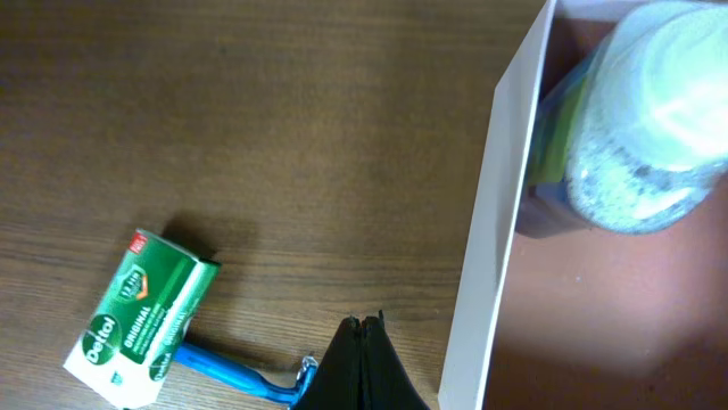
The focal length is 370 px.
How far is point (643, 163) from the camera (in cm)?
11.1
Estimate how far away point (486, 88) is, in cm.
23.0
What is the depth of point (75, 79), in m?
0.270
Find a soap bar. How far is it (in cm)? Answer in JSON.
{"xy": [142, 331], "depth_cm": 20.0}
